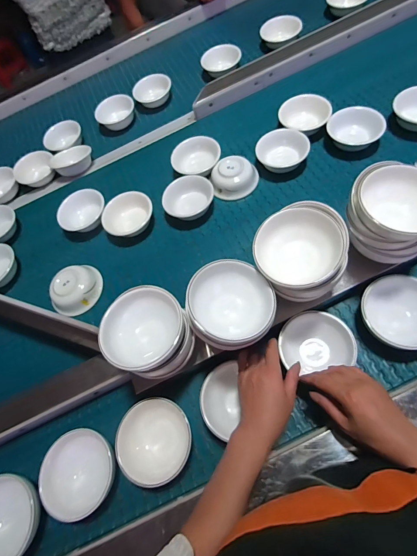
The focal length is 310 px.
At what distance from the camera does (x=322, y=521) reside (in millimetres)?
248

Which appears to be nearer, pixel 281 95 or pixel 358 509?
pixel 358 509

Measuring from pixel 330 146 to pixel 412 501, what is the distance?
25.76 inches

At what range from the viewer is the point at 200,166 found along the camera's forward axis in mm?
709

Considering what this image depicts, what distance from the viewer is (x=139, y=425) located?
483 mm

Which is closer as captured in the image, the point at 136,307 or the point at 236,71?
the point at 136,307

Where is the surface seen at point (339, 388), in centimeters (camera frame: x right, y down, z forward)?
(15.9, 13.4, 37.4)

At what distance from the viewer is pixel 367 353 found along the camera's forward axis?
49.4cm

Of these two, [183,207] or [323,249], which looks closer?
[323,249]

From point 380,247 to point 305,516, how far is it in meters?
0.367

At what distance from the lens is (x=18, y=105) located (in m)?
0.984

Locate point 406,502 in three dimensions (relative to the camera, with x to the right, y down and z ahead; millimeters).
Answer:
(158, 179, 245)

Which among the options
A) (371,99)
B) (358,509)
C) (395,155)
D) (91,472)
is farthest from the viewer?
(371,99)

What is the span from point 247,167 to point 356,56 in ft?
1.499

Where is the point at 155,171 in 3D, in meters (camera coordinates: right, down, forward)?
(-0.132, -0.264, 0.754)

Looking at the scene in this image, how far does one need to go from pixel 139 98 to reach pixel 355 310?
0.795m

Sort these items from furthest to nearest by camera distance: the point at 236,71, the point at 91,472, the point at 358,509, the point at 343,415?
the point at 236,71, the point at 91,472, the point at 343,415, the point at 358,509

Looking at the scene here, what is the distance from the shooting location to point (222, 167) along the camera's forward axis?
66.3 centimetres

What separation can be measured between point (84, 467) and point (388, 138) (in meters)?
0.865

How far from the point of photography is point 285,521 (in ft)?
0.839

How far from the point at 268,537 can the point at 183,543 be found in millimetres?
150

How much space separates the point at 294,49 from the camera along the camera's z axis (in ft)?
2.719

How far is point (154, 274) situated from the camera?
0.631 metres
